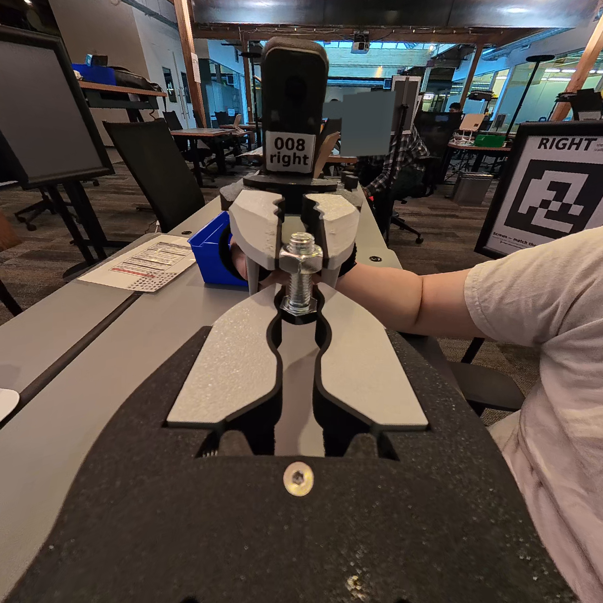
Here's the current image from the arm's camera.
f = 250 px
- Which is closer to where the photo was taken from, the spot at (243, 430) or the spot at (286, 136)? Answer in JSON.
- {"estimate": "spot at (243, 430)"}
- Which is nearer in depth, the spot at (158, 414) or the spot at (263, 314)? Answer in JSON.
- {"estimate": "spot at (158, 414)"}
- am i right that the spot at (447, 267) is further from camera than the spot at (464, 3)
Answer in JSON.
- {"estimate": false}
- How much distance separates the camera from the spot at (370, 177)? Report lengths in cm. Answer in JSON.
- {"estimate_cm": 198.5}
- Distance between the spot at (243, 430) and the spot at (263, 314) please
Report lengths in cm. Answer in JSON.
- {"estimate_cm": 4.6}
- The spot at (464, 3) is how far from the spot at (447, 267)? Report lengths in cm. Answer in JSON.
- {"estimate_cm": 489.1}
